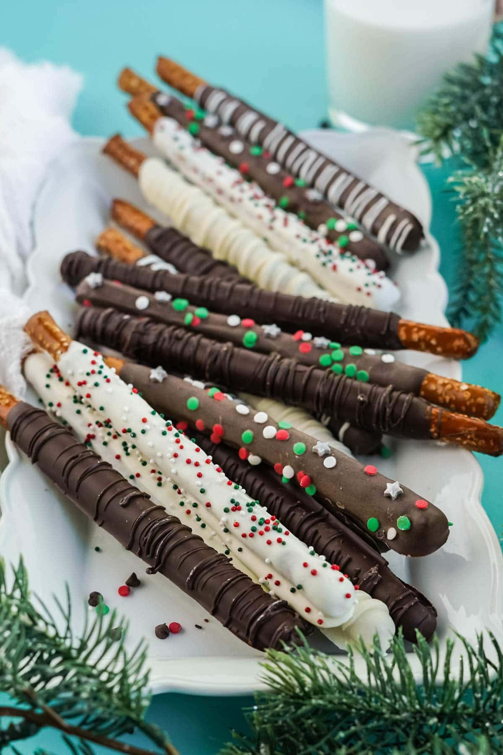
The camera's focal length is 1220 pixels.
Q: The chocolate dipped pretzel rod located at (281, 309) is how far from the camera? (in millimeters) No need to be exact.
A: 441 mm
